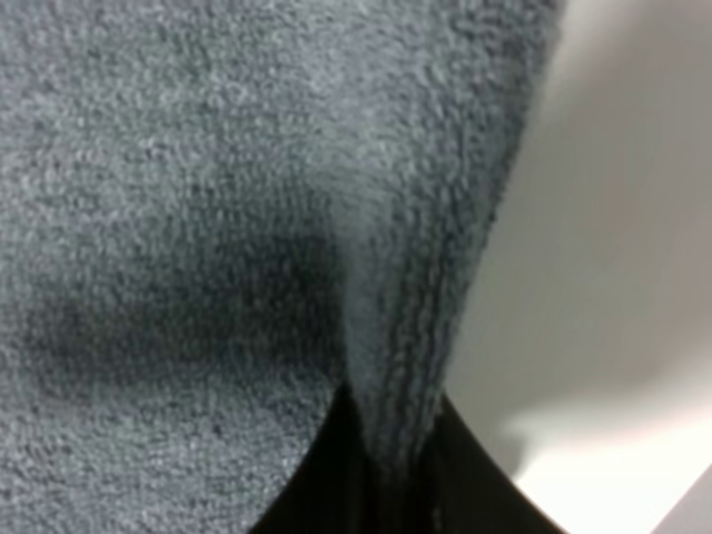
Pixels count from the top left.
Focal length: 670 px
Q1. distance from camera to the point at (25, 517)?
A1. About 0.12 m from the camera.

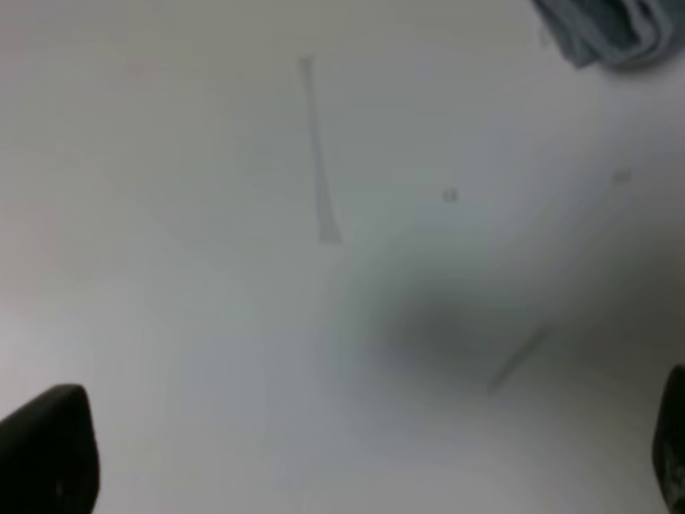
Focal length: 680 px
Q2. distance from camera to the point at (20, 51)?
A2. About 0.31 m from the camera.

